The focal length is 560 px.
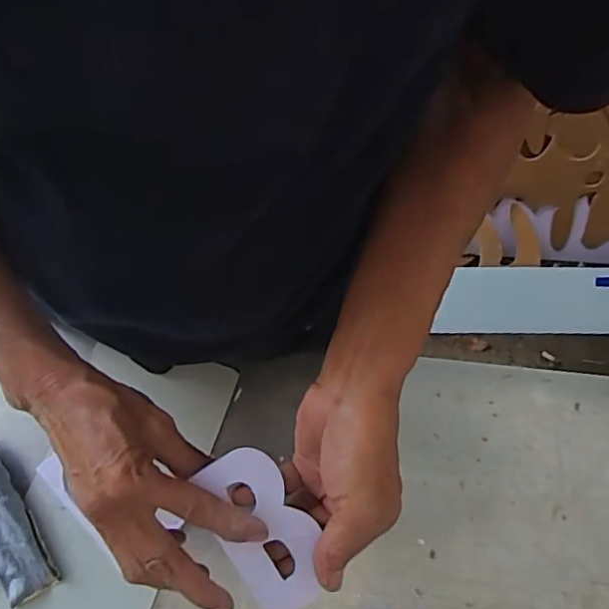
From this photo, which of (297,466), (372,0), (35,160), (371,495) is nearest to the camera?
(372,0)

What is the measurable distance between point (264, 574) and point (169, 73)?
0.983 feet

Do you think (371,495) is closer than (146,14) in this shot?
No

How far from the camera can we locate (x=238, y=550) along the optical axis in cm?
35.2

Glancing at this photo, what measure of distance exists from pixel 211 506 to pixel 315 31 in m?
0.258

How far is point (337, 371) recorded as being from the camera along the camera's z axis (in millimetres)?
350

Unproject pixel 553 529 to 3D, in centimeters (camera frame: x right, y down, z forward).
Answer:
(20.9, 19.4, 49.6)

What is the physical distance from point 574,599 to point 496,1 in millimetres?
458

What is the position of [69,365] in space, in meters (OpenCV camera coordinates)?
(-0.147, 0.038, 0.335)

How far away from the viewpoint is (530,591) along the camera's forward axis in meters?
0.478

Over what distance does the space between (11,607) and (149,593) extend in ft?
0.367

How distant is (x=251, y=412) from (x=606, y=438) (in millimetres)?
318

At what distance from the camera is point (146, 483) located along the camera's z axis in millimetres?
311

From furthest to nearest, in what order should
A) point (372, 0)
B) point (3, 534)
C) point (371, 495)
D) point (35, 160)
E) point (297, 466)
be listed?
1. point (3, 534)
2. point (297, 466)
3. point (371, 495)
4. point (35, 160)
5. point (372, 0)

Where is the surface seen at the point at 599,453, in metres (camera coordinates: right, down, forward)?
(0.257, 0.133, 0.520)

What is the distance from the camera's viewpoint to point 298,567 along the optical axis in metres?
0.358

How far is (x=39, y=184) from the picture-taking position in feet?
0.994

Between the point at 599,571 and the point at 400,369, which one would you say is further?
the point at 599,571

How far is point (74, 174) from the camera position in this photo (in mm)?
290

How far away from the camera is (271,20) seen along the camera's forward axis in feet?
0.884

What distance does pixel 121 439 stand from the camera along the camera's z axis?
31.6 centimetres

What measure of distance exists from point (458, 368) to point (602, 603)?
8.66 inches
